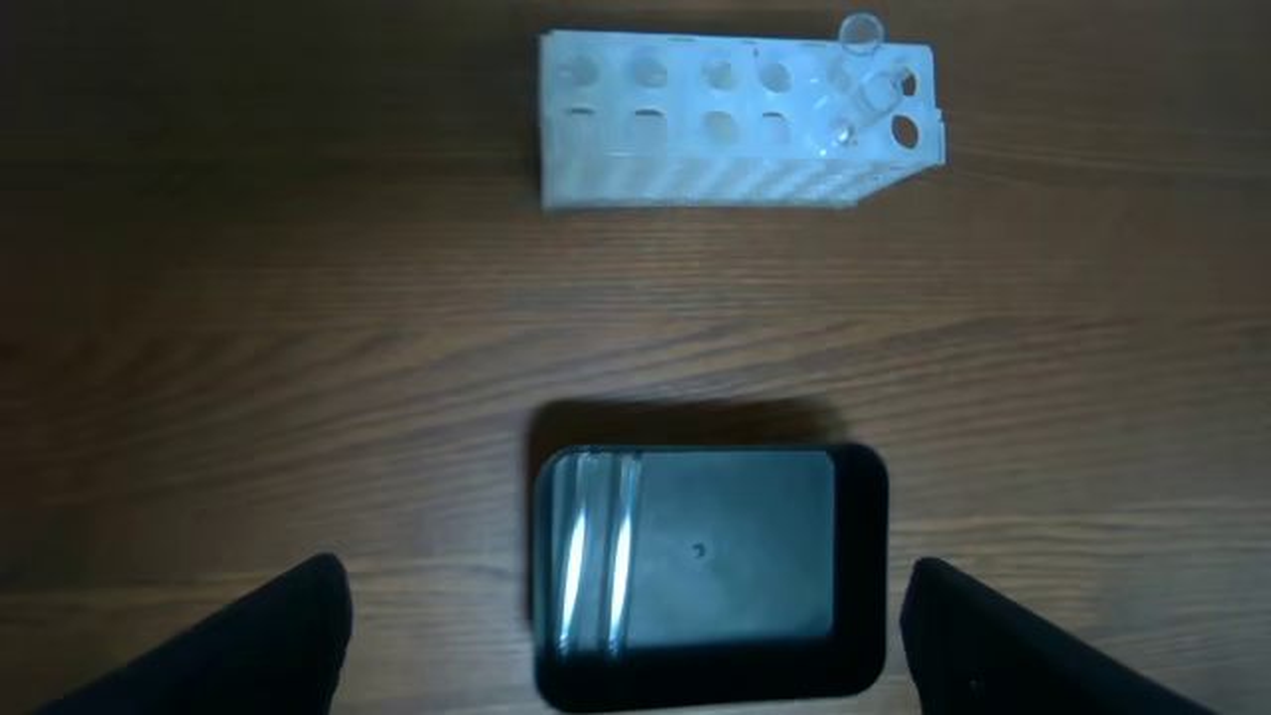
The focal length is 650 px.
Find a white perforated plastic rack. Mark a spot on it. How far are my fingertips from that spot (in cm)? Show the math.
Where the fingertips would meet: at (623, 597), depth: about 9.6 cm
White perforated plastic rack: at (696, 120), depth: about 27.3 cm
Ahead = object depth - fingertip depth = 27.3 - 9.6 = 17.7 cm
Right of the fingertips: about 3.1 cm
Down from the fingertips: about -13.7 cm
Straight-line distance = sqrt(ahead^2 + right^2 + down^2) = sqrt(17.7^2 + 3.1^2 + (-13.7)^2) = 22.6 cm
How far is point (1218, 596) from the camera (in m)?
0.41
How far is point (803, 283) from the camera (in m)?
0.37
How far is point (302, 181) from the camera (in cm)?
33.1
